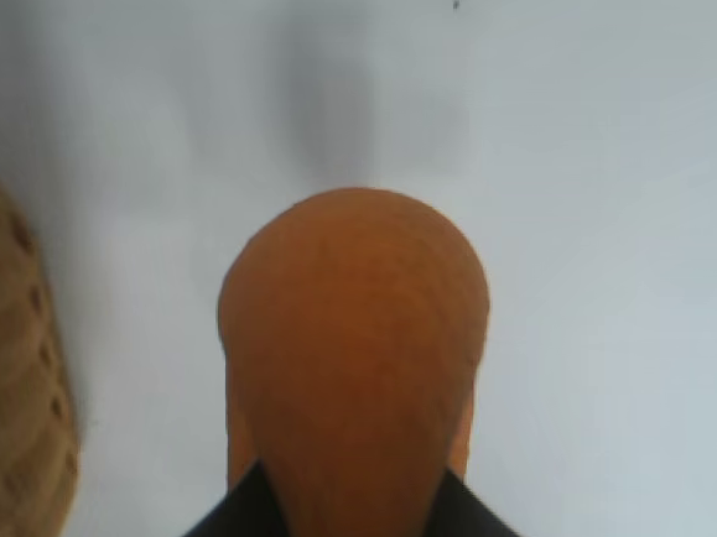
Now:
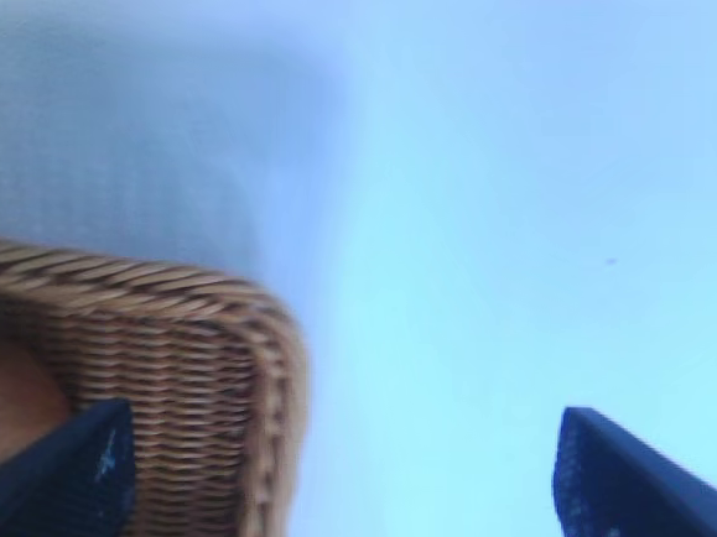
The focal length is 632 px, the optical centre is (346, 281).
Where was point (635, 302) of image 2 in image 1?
[503, 67]
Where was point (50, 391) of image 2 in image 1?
out of view
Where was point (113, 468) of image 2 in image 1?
on the gripper
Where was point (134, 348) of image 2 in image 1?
out of view
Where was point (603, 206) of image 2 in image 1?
out of view
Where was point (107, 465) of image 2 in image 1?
on the gripper
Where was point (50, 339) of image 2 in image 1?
out of view
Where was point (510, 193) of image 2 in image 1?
out of view
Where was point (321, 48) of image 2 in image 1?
out of view
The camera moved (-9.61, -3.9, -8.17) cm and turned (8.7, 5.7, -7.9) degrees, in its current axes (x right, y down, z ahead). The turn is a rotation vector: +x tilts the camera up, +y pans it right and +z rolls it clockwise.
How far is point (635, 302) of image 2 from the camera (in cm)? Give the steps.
In image 1: (503, 67)
Lens distortion: small
With the camera's turn undone = (503, 67) rotated by (-8.7, -5.7, 7.9) degrees = (453, 190)
Parallax in x = 453 - 635 = -182 px
Pixels from centre = 453 - 346 = 107 px
Depth = (focal length * move right - pixels from centre * move ahead) / parallax = (632 * (-9.61) - 107 * (-8.17)) / (-182) = (-6073.52 - (-874.19)) / (-182) = -5199.33 / (-182) = 28.6 cm
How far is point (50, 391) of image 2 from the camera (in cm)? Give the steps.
In image 1: out of view, so can't triangulate
Estimated depth ~ 27.8 cm
